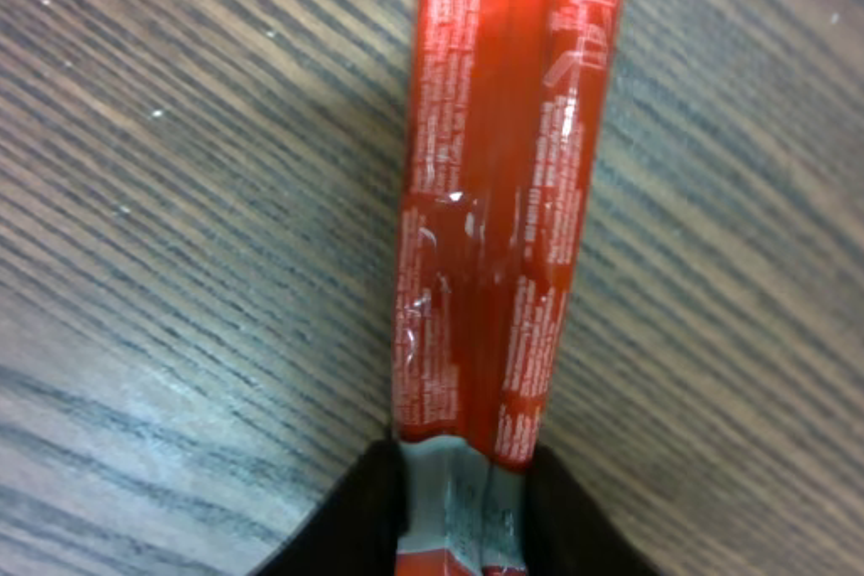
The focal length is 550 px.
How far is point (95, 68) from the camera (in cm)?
8.5
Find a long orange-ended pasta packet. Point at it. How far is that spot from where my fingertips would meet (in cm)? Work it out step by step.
Where the fingertips would meet: pixel (465, 471), depth ≈ 9.5 cm
Long orange-ended pasta packet: pixel (517, 27), depth ≈ 8.5 cm
Ahead = object depth - fingertip depth = 8.5 - 9.5 = -1.0 cm
Right of the fingertips ≈ 0.8 cm
Down from the fingertips ≈ -7.3 cm
Total distance = sqrt(ahead^2 + right^2 + down^2) = sqrt((-1.0)^2 + 0.8^2 + (-7.3)^2) = 7.4 cm
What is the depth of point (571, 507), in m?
0.069
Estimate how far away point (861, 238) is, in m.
0.096
